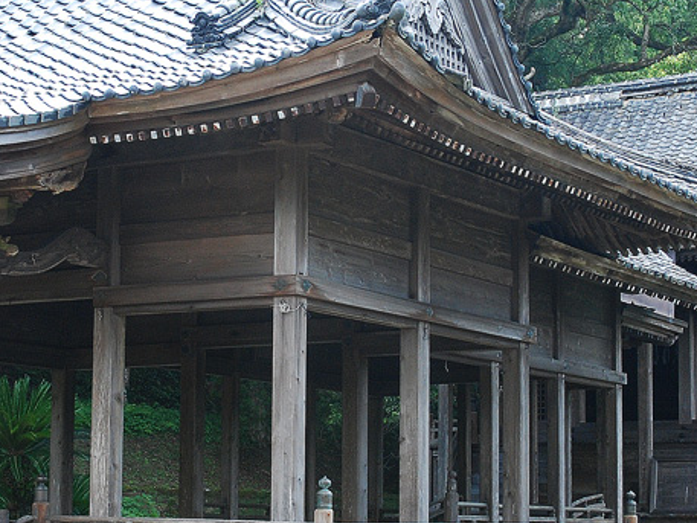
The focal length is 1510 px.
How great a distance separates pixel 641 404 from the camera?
79.8 feet

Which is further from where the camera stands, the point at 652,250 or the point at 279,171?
the point at 652,250

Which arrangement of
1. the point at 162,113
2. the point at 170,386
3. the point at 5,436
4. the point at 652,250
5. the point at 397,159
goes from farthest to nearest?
the point at 170,386 → the point at 5,436 → the point at 652,250 → the point at 397,159 → the point at 162,113

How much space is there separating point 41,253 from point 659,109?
1954 centimetres

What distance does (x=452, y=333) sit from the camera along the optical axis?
15.4 m

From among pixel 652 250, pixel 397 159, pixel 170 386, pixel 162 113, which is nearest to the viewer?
pixel 162 113

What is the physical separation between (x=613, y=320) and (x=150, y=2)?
28.4ft

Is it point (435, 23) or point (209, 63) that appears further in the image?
point (435, 23)

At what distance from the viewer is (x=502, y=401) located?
18303 mm

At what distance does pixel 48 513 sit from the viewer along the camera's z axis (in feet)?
44.4

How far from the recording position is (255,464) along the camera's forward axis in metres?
34.8

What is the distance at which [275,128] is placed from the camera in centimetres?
1280

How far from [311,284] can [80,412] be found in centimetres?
2149

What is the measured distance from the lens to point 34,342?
1711 centimetres

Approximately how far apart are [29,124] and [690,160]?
1803cm

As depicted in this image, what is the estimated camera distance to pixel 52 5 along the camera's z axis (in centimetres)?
1585

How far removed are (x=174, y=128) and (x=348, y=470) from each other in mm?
6827

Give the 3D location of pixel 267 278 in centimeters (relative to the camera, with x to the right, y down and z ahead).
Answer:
(-70, 14, 1294)

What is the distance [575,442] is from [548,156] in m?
11.4

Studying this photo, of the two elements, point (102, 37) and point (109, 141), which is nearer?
point (109, 141)

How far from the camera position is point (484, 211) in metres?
16.1

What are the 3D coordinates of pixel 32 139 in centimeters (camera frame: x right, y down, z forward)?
(-246, -95, 1161)

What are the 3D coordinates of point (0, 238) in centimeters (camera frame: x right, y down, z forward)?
(-296, -20, 1264)
